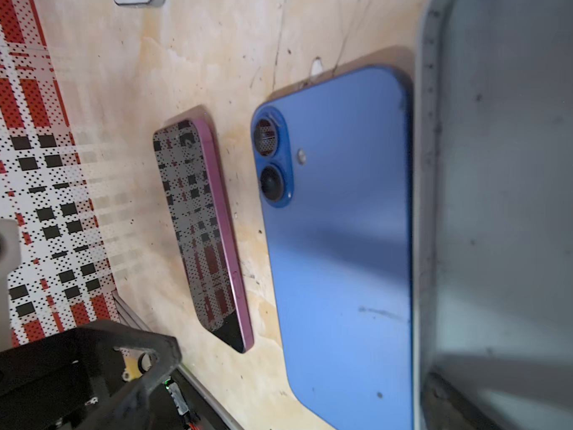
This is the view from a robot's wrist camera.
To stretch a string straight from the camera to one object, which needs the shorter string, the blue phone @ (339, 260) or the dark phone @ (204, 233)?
The blue phone

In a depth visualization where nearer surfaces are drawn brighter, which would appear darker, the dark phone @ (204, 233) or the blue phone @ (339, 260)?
The dark phone

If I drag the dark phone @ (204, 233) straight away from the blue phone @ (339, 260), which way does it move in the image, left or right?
Left

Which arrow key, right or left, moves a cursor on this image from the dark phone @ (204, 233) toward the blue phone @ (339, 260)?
Right

